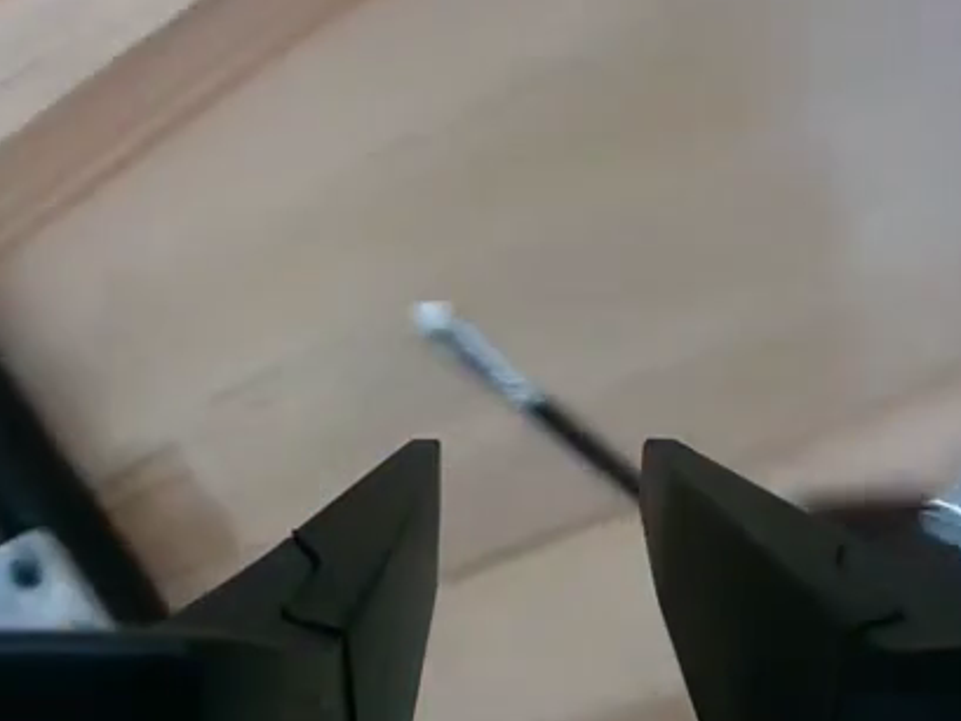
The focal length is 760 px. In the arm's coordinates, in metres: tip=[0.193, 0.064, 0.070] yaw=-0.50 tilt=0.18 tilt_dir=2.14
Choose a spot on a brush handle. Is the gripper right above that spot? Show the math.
Brush handle: pixel (529, 395)
Where the gripper would land: (572, 321)
Gap right in the image ≈ -0.010 m
Gap up in the image ≈ -0.021 m
Image right, in the arm's axes = (cos(yaw), sin(yaw)) = (cos(-0.50), sin(-0.50)) = (0.878, -0.479)
Image up, in the arm's axes = (-sin(yaw), cos(yaw)) = (0.479, 0.878)
Move = gap right · image right + gap up · image up = -0.010 · (0.878, -0.479) + (-0.021) · (0.479, 0.878) = (-0.019, -0.014) m
New position = tip + move = (0.193, 0.064) + (-0.019, -0.014) = (0.174, 0.050) m
Length of the move = √((-0.019)² + (-0.014)²) = 0.024 m
Lined up (within 0.02 m)? 0.024 ≥ 0.02, so no
